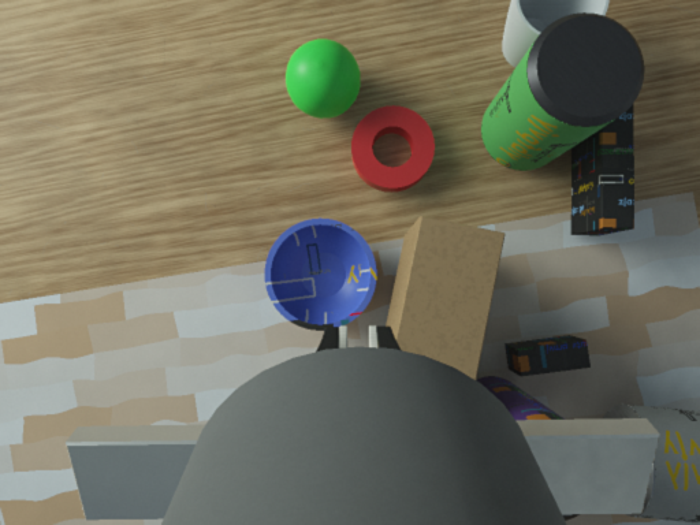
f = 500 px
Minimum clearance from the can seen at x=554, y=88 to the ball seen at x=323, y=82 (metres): 0.099
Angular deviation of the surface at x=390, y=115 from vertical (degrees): 90
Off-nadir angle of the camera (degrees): 3
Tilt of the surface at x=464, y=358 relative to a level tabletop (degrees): 0
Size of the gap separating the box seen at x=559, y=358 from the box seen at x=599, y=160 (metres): 0.079
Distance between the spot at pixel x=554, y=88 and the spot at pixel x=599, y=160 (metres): 0.095
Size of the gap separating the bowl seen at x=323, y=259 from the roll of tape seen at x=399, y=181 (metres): 0.040
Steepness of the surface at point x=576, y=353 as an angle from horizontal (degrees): 0
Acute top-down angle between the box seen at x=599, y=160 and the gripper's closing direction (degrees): 88
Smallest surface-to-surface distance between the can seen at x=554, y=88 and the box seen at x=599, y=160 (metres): 0.006
